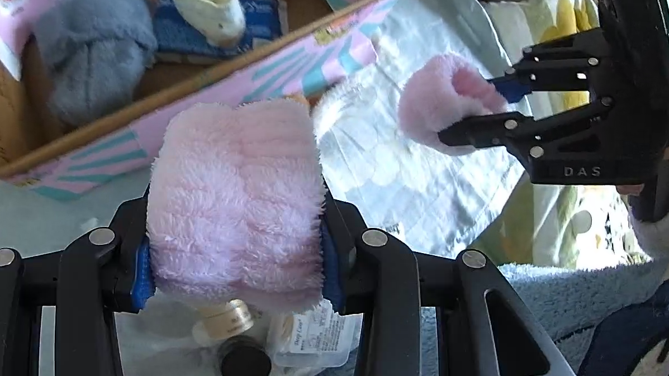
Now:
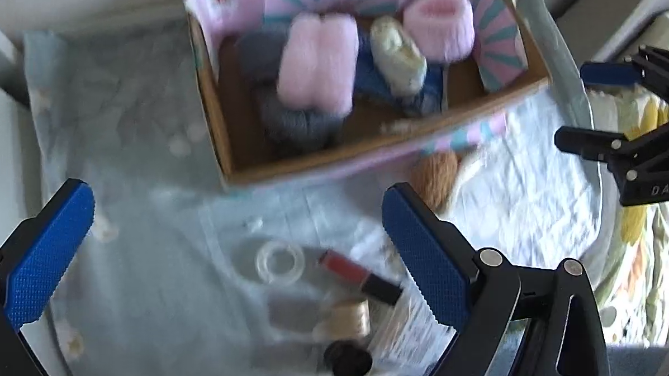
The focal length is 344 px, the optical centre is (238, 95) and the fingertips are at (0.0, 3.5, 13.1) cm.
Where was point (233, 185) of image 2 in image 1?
[8, 180]
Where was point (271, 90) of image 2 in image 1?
[62, 73]
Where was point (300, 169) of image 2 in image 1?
[78, 145]
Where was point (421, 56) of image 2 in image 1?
out of view
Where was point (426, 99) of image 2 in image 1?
[257, 42]
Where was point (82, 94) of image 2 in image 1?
out of view
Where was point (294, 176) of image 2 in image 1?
[77, 155]
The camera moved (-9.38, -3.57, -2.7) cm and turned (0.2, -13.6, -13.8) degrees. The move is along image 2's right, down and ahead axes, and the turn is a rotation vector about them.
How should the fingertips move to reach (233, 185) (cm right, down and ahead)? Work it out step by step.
Same point in image 1: (8, 180)
Lens distortion: too large to triangulate
Depth ~ 20.7 cm
Right of the camera ~ -0.3 cm
Down from the camera ~ 5.6 cm
From the fingertips = (right, down, depth) - fingertips = (-0.3, 5.6, 20.7) - (0.0, 3.5, 13.1) = (-0.3, 2.1, 7.6) cm
Between the fingers? no
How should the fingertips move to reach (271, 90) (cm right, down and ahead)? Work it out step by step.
Same point in image 1: (62, 73)
Lens distortion: too large to triangulate
Depth ~ 28.6 cm
Right of the camera = (x - centre x) * depth / focal length = (271 - 238) * 28.6 / 344 = 2.7 cm
Down from the camera = (y - centre y) * depth / focal length = (90 - 95) * 28.6 / 344 = -0.4 cm
From the fingertips = (right, down, depth) - fingertips = (2.7, -0.4, 28.6) - (0.0, 3.5, 13.1) = (2.7, -3.9, 15.5) cm
Between the fingers? no
